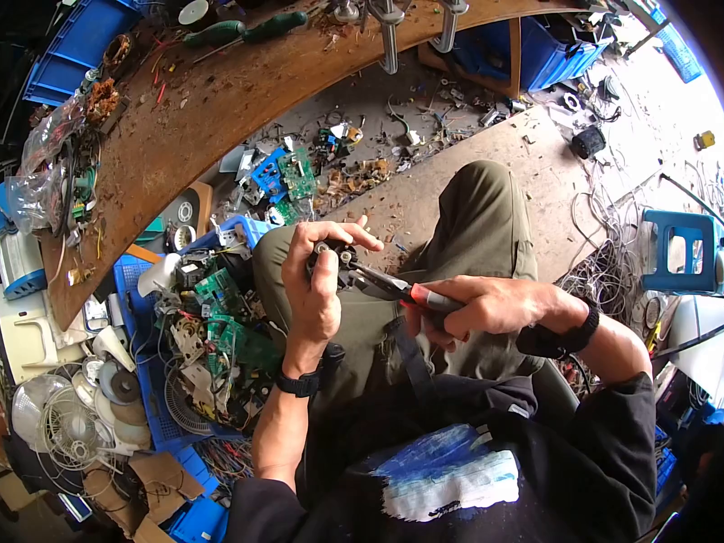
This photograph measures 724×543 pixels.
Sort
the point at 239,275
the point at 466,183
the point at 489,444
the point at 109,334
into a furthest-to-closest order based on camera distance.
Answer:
the point at 109,334, the point at 239,275, the point at 466,183, the point at 489,444

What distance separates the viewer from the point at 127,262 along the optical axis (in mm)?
888

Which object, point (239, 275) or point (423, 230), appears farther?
point (423, 230)

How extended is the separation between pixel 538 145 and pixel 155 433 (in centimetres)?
191.0

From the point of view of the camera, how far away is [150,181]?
0.296m

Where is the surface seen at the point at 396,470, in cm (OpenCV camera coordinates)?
(5.5, 27.1, 30.9)

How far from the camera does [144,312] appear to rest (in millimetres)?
881

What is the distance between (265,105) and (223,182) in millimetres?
931

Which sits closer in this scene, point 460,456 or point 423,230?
point 460,456

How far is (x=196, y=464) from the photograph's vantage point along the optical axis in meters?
1.107

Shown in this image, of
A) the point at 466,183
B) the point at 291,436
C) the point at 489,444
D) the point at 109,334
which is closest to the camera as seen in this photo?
the point at 489,444

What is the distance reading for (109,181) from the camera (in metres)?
0.308

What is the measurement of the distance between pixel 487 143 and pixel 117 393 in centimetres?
175.2

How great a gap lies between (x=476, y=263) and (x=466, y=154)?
659 millimetres

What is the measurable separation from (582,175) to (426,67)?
78.3cm

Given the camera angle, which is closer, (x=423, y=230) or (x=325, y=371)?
(x=325, y=371)

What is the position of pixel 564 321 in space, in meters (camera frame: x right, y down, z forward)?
(0.204, 0.048, 0.219)

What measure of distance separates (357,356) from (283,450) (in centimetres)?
18.6

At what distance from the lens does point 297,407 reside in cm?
31.5

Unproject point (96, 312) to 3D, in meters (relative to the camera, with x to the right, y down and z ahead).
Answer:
(-1.118, 0.178, 0.765)

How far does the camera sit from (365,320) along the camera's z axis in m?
0.451

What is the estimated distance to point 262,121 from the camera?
26.6 cm

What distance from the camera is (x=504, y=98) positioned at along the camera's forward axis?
2.821ft
